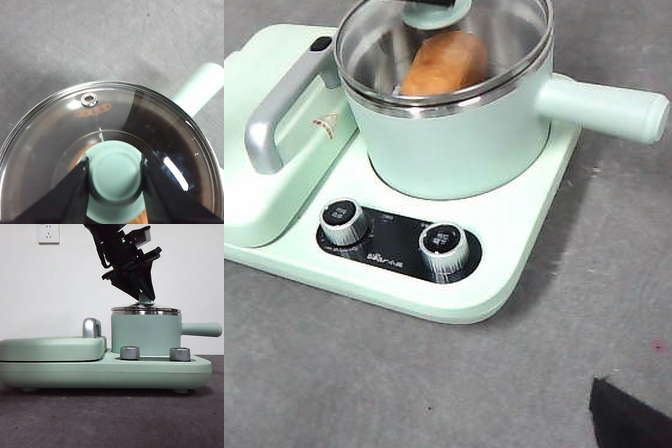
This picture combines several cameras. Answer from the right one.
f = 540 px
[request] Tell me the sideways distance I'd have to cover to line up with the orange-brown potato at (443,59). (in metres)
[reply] Right by 0.029 metres
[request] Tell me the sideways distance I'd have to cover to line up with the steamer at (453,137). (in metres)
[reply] Right by 0.034 metres
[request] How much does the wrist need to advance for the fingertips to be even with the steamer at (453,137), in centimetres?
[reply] 26.7 centimetres
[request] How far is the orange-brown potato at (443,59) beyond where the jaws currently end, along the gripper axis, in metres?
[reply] 0.302 metres
